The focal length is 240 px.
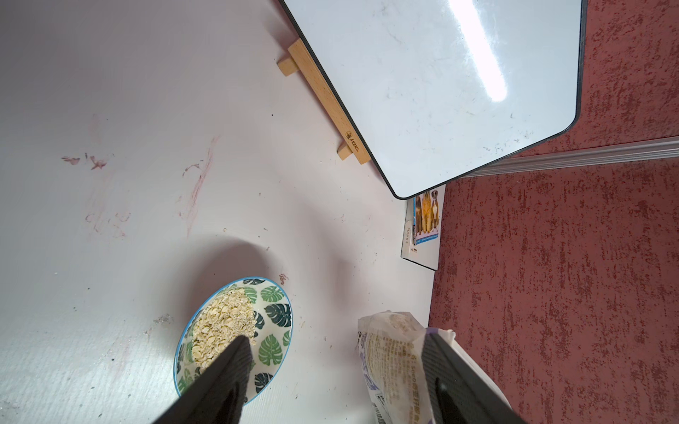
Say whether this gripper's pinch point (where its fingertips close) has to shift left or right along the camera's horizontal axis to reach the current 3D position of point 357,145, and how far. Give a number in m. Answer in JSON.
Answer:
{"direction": "right", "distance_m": 0.033}

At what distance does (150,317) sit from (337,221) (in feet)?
0.916

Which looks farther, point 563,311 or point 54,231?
point 563,311

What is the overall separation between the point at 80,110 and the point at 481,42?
0.427 m

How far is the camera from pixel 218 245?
0.278m

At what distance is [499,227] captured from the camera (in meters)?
0.751

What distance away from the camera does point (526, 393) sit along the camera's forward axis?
23.09 inches

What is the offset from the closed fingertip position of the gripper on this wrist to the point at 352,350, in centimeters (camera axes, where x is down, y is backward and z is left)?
(20.0, -36.0, -3.0)

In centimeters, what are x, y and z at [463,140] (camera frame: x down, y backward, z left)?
(-10.8, -39.4, -20.9)

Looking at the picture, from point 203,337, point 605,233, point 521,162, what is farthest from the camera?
point 521,162

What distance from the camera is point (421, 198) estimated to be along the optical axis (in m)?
0.629

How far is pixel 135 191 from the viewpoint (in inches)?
8.80

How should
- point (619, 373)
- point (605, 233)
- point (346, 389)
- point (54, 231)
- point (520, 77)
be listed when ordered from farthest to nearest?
point (605, 233) > point (619, 373) > point (346, 389) > point (520, 77) > point (54, 231)

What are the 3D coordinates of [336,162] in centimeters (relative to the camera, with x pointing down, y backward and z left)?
(-8.1, -42.7, 0.1)

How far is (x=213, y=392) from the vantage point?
0.224 ft

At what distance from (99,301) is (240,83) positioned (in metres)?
0.256

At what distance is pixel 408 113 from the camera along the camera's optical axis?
365 millimetres

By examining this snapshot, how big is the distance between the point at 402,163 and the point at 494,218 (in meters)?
0.530

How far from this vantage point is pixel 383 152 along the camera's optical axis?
16.23 inches

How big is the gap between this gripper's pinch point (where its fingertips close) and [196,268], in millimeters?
226

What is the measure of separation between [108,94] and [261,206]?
0.173 metres

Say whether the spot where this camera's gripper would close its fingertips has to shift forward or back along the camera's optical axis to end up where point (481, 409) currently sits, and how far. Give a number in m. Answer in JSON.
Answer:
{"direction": "back", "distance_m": 0.035}

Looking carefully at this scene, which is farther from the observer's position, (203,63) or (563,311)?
(563,311)

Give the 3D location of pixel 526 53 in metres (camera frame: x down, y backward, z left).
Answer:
(-0.190, -0.307, -0.245)

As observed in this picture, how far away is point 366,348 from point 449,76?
35.2 cm

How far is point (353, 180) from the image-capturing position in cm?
46.2

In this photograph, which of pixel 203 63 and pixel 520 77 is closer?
pixel 203 63
